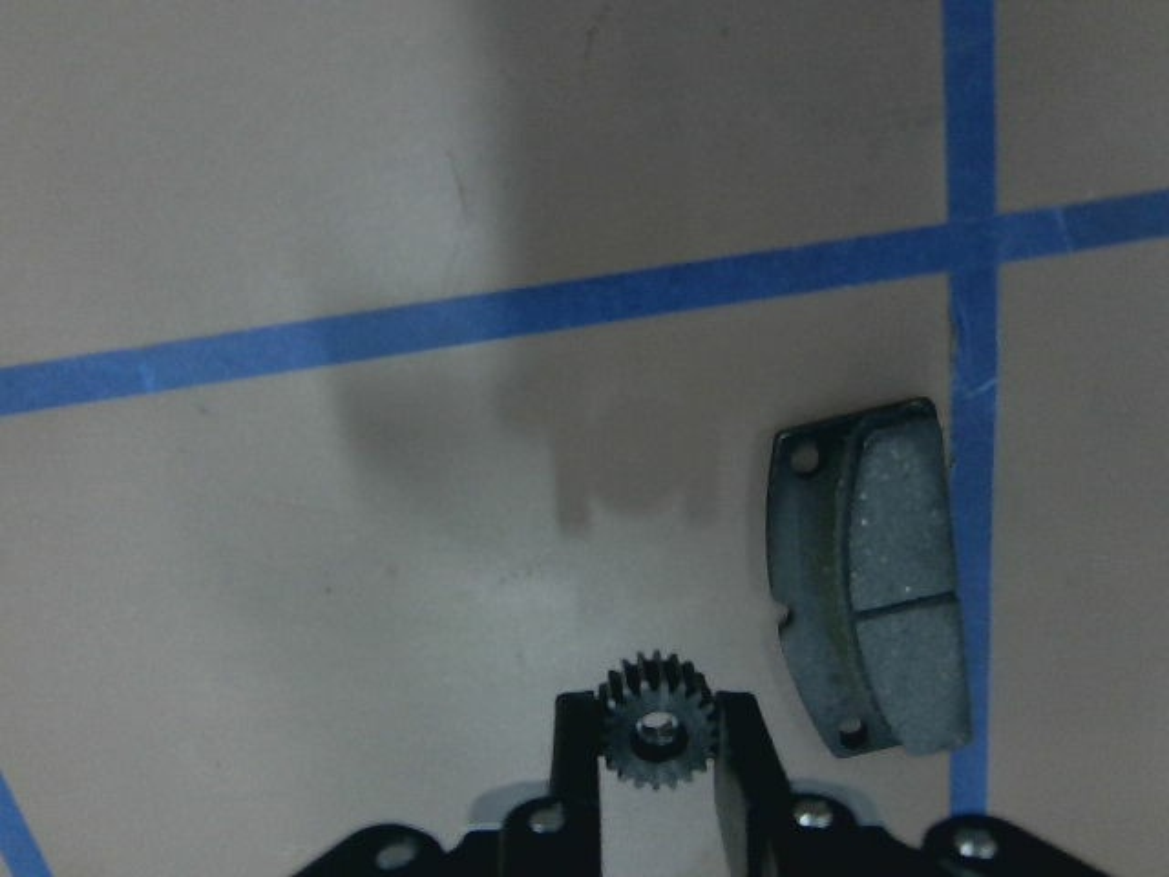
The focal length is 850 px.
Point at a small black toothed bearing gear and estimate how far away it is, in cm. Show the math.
Location: (660, 702)
Opposite edges: (654, 653), (663, 784)
Span in pixels = √((663 − 654)² + (784 − 653)²) = 131 px
Real span ≈ 2.2 cm
Depth = focal length × real span ÷ span in pixels = 850 × 2.2 ÷ 131 = 14.3 cm
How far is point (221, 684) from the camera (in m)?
0.199
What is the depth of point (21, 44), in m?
0.151
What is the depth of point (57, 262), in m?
0.164
